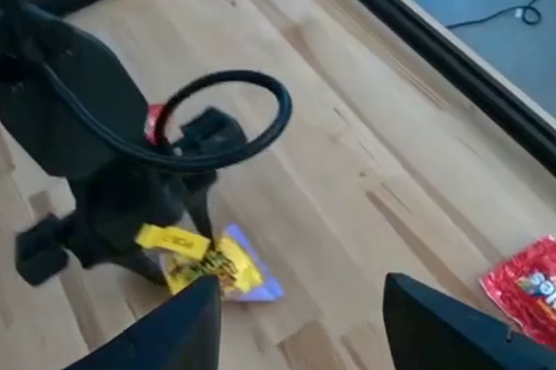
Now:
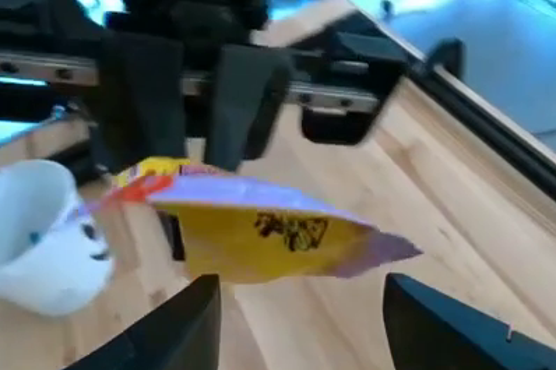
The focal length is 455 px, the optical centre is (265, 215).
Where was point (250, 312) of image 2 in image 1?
hidden
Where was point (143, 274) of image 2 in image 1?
[18, 177]
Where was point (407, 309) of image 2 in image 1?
on the gripper
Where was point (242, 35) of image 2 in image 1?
moved
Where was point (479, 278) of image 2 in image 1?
[372, 155]
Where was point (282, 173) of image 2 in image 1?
[170, 58]
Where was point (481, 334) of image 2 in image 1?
on the gripper
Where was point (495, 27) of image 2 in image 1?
out of view
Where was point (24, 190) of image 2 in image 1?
out of view
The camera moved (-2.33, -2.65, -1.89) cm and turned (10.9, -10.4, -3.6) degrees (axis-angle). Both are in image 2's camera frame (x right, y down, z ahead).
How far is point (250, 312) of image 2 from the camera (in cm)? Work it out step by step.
In image 1: hidden, so can't triangulate
Estimated depth: about 44.6 cm
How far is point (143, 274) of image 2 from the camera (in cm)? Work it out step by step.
In image 1: (18, 177)
Lens distortion: small
Corrected for the turn = (18, 177) rotated by (-10.9, 10.4, 3.6) degrees = (117, 252)
Shift in x = 117 - 143 = -26 px
Pixels from centre = 117 - 265 = -148 px
Depth = (focal length * move right - pixels from centre * move ahead) / shift = (455 * (-2.33) - (-148) * (-1.89)) / (-26) = (-1060.15 - 279.72) / (-26) = -1339.87 / (-26) = 51.5 cm
